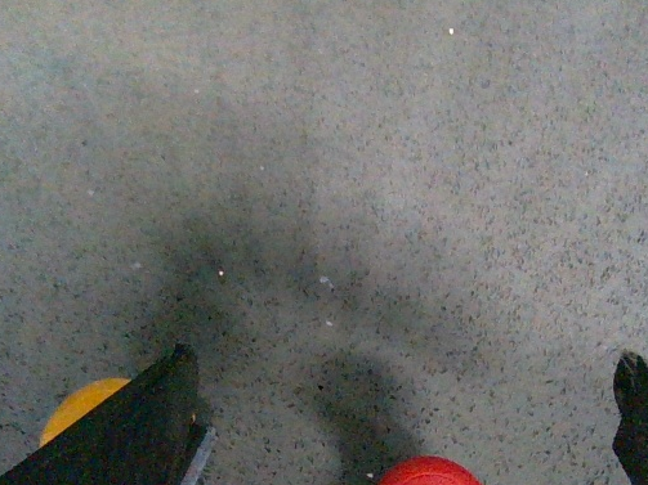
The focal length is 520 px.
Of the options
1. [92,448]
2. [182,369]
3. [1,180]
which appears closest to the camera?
[92,448]

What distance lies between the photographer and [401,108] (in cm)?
32.4

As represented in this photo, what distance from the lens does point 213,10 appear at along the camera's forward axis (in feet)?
1.23

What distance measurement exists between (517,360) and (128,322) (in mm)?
189

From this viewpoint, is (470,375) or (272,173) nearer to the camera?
(470,375)

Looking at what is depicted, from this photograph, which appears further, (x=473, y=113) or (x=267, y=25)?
(x=267, y=25)

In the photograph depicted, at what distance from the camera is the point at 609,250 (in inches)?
10.54

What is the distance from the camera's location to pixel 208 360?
244mm

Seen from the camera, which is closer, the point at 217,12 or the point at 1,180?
the point at 1,180

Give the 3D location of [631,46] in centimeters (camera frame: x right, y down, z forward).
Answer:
(21.8, -13.9, 35.3)

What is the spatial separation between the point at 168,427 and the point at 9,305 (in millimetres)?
215

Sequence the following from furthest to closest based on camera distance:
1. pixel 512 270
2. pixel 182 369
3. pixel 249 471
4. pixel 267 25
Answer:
pixel 267 25, pixel 512 270, pixel 249 471, pixel 182 369

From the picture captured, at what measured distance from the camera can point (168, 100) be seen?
33.0cm

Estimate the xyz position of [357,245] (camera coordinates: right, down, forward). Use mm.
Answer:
(18, 2, 274)

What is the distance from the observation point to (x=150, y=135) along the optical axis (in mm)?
316

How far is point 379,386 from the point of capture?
235 mm

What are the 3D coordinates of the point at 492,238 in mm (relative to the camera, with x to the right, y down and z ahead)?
(91, -2, 273)

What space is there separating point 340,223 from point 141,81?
0.548 ft

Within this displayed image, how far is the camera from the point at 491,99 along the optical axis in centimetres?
32.7

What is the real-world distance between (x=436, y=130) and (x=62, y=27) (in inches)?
10.50

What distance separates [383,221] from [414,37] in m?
0.16

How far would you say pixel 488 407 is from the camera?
22.8 centimetres

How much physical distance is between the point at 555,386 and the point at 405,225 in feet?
0.36
